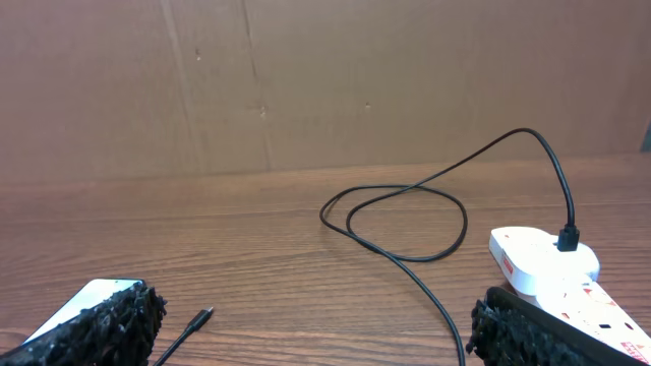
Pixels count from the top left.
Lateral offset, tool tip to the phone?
24.9 centimeters left

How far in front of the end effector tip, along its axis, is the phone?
approx. 20.8 centimeters

